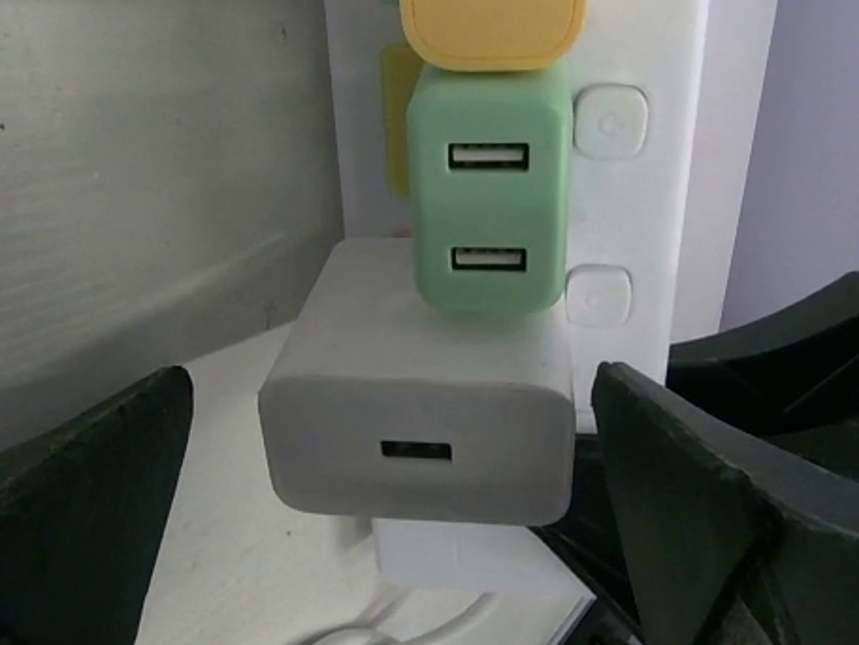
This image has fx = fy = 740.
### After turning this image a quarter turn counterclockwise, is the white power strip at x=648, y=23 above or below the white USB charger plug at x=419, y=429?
Above

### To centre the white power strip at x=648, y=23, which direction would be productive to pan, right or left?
Right

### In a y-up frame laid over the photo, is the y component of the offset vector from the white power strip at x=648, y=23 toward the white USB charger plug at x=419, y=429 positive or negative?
Negative

